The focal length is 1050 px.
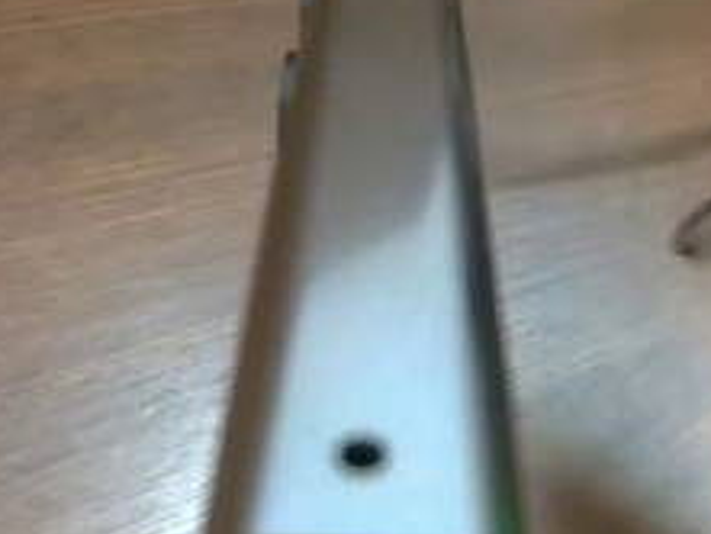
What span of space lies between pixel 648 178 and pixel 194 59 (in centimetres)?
20.2

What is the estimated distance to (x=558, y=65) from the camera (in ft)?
1.20

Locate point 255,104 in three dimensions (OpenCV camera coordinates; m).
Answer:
(-0.028, -0.046, 0.296)

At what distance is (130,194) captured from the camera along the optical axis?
11.02 inches

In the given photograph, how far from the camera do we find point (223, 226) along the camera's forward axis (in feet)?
0.98

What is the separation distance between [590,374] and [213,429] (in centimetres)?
16.4

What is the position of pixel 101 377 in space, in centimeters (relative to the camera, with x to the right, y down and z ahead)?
(-6.8, 2.9, 28.5)

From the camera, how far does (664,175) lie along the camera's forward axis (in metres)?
0.41

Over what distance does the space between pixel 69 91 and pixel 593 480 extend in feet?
0.86

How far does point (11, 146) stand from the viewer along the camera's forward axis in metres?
0.26

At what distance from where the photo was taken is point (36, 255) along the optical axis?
0.27 m

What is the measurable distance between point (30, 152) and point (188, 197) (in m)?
0.05

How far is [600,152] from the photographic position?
38.6cm

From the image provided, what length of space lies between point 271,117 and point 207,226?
36 mm

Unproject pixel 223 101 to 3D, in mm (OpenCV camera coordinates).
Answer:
(-37, -46, 291)

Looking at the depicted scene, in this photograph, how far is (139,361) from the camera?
0.954 feet

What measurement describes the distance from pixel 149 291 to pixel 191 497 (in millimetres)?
64

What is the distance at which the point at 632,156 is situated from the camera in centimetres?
39.8
